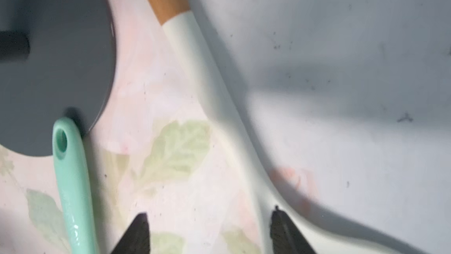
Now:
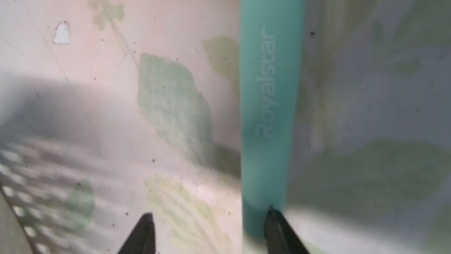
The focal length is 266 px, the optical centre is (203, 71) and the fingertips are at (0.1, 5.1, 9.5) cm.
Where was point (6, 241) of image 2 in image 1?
out of view
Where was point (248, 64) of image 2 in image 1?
[62, 205]
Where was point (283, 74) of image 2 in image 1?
[77, 209]
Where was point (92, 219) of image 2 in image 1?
out of view
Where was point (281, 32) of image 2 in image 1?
[71, 190]
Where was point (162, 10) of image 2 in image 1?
[31, 164]
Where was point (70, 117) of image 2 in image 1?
out of view
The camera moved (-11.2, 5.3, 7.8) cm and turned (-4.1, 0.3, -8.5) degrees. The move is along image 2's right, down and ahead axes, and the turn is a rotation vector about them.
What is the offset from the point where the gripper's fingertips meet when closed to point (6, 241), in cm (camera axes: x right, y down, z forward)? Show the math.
In image 1: out of view, so can't triangulate
Depth ~ 12.2 cm
Right of the camera ~ -9.1 cm
Down from the camera ~ 7.3 cm
Offset = (right, down, depth) - fingertips = (-9.1, 7.3, 12.2) - (0.1, 5.1, 9.5) = (-9.2, 2.2, 2.7) cm
Between the fingers? no
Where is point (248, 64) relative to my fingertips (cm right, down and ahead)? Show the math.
In image 1: (62, 205)
Lens distortion: small
Without the rotation = (62, 205) rotated by (4.1, -0.3, 8.5) degrees = (48, 161)
Disparity in x = 48 - 248 = -200 px
Pixels from centre = 48 - 203 = -155 px
Depth = (focal length * move right - pixels from centre * move ahead) / disparity = (266 * (-11.2) - (-155) * 7.8) / (-200) = (-2979.2 - (-1209)) / (-200) = -1770.2 / (-200) = 8.9 cm
Right of the camera = (x - centre x) * depth / focal length = (248 - 203) * 8.9 / 266 = 1.5 cm
Down from the camera = (y - centre y) * depth / focal length = (64 - 71) * 8.9 / 266 = -0.2 cm
Offset = (right, down, depth) - fingertips = (1.5, -0.2, 8.9) - (0.1, 5.1, 9.5) = (1.4, -5.3, -0.6) cm
Between the fingers? no
